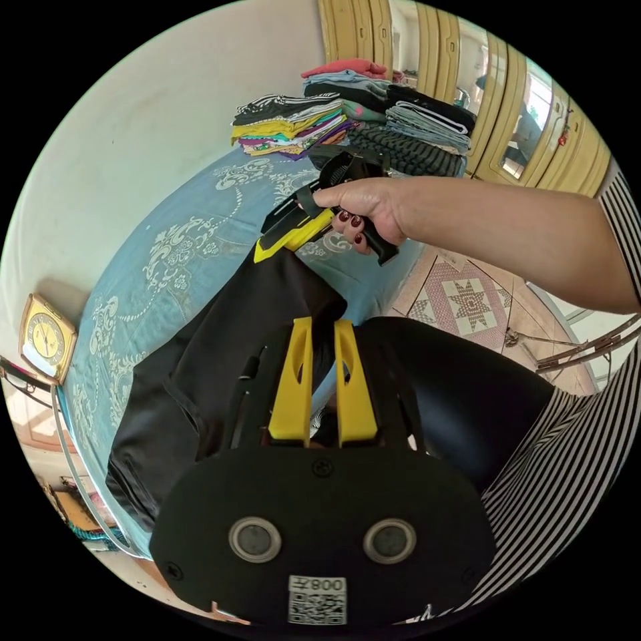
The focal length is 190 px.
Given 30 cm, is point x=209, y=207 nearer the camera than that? No
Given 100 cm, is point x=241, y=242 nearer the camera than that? Yes
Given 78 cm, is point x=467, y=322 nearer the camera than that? No
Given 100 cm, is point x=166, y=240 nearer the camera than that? Yes
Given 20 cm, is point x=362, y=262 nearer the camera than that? No
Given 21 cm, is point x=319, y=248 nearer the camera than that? No
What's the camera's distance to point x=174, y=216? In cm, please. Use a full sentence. Along the camera's viewing axis, point x=174, y=216 is 64.4 cm out.
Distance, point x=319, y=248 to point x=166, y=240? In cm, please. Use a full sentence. The vector from point x=319, y=248 to point x=166, y=240 has a length of 69.1 cm.
